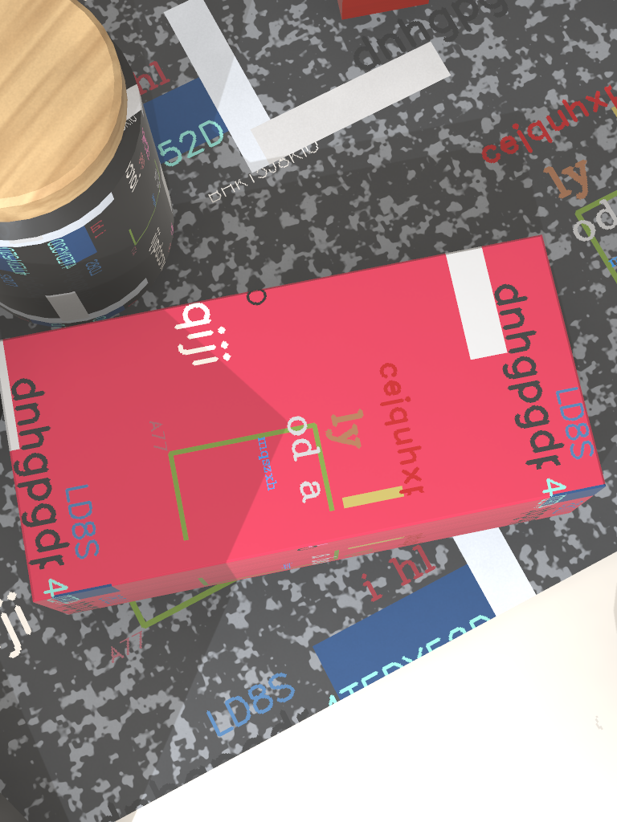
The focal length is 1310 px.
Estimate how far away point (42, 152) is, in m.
0.38
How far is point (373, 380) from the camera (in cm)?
42.1
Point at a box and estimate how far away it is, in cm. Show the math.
Position in the image: (295, 425)
Endpoints: (15, 480), (576, 371)
Apparent size = sqrt((576 - 15)^2 + (480 - 371)^2) = 571 px
Actual size ≈ 18.2 cm
Depth = focal length * actual size / apparent size = 1310 * 18.2 / 571 = 41.8 cm
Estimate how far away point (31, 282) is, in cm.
43.2
